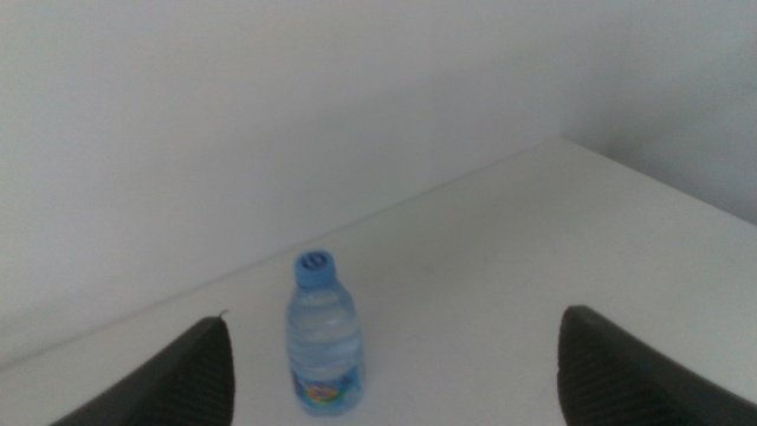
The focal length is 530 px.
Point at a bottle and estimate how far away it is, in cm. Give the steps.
Position in the image: (324, 335)
Edge pixels: (286, 333), (361, 333)
Size in the image = 361 - 286 = 75 px
True size ~ 6.3 cm
Depth = focal length * true size / size in the image = 530 * 6.3 / 75 = 44.5 cm
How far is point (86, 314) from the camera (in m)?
0.574
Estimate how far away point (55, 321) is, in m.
0.558
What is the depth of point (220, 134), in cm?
55.4
